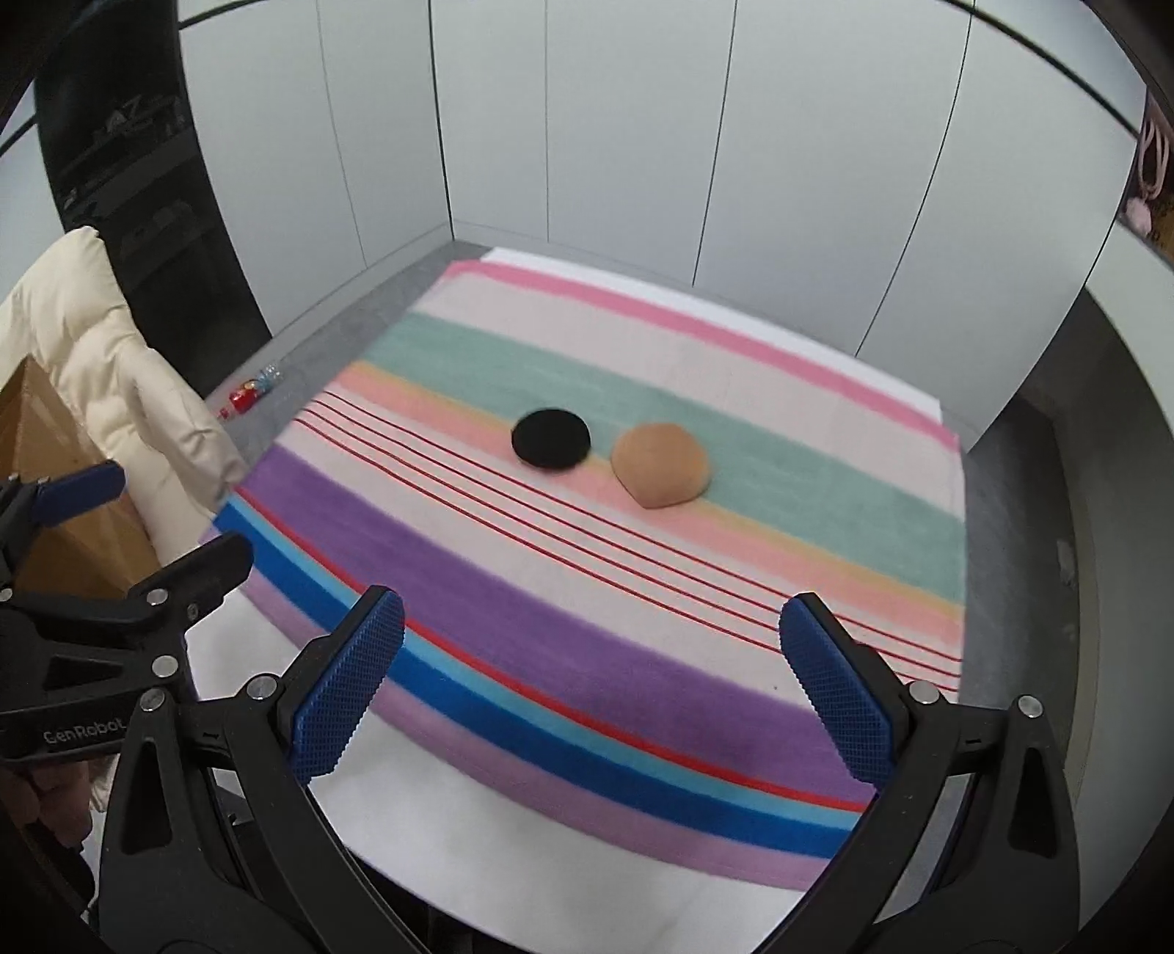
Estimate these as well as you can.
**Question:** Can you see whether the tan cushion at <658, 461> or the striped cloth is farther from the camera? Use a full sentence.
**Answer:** Between the tan cushion at <658, 461> and the striped cloth, the object deeper in the scene is the tan cushion.

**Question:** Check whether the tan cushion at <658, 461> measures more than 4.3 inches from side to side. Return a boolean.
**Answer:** False

